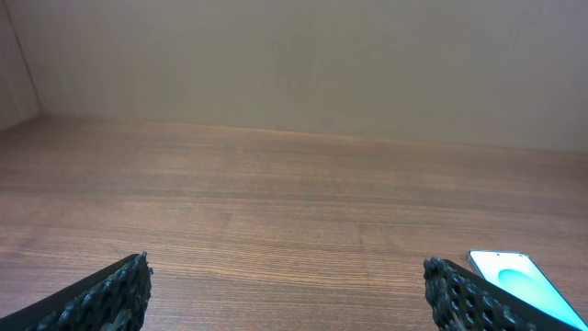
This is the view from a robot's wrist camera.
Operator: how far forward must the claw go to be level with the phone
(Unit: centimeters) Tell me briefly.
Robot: Approx. 17 centimeters.
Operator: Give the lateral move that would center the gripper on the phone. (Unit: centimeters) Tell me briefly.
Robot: Best guess: 24 centimeters right.
